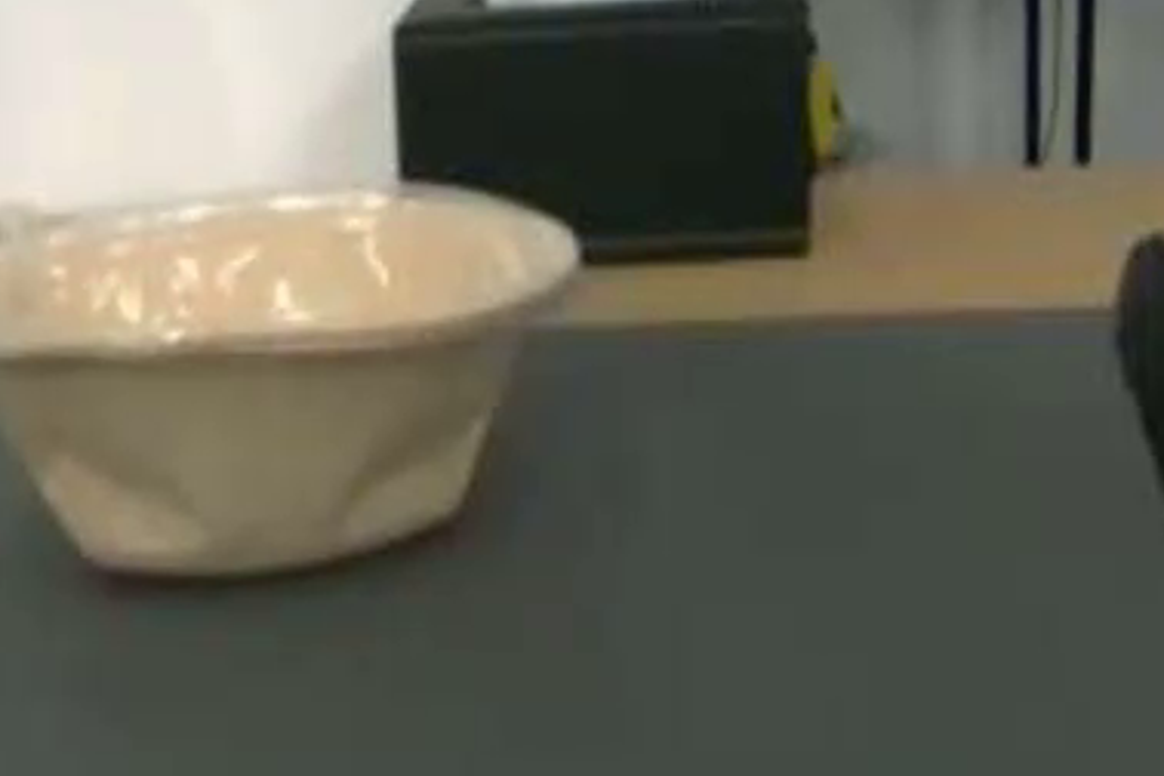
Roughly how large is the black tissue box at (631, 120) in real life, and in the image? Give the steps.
Real size ≈ 19.5 cm
Edge pixels: (398, 131), (807, 112)
Apparent size = √((807 − 398)² + (131 − 112)²) = 409 px
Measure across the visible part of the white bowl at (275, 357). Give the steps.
Real size ≈ 12.8 cm
Edge pixels: (260, 197), (296, 565)
Apparent size = √((296 − 260)² + (565 − 197)²) = 370 px
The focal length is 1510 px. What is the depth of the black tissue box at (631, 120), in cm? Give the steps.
Distance = focal length × real size / apparent size = 1510 × 19.5 / 409 = 72.0 cm
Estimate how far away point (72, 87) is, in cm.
91.2
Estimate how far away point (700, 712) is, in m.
0.393
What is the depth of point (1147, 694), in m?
0.385
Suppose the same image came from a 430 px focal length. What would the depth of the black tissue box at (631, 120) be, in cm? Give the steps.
Distance = focal length × real size / apparent size = 430 × 19.5 / 409 = 20.5 cm
